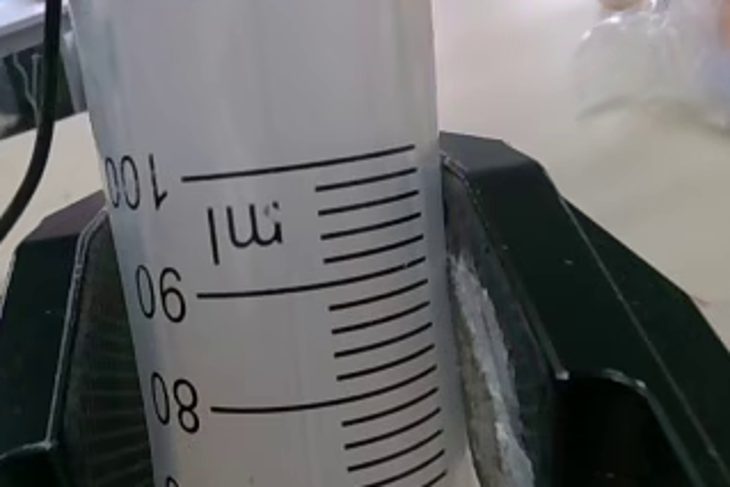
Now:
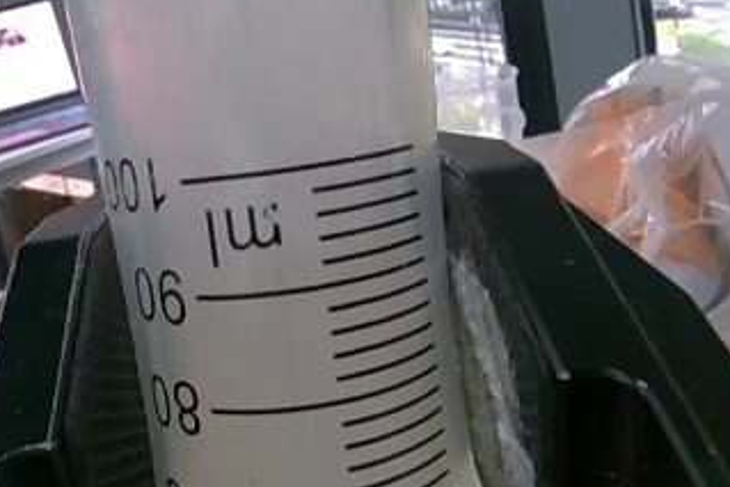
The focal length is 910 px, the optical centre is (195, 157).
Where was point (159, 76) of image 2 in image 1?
moved
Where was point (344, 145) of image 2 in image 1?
moved
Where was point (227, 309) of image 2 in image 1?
moved
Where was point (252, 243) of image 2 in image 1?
moved
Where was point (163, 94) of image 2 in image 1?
moved
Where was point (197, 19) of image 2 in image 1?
moved
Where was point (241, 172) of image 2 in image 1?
moved
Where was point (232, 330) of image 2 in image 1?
moved
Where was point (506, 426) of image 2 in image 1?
on the gripper
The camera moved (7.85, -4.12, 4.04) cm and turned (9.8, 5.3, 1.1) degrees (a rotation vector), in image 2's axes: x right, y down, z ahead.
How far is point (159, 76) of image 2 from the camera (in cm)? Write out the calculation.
In image 1: it moved, so can't triangulate
Depth by eye ≈ 7.8 cm
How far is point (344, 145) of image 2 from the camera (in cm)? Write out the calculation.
In image 1: it moved, so can't triangulate
Depth by eye ≈ 7.7 cm
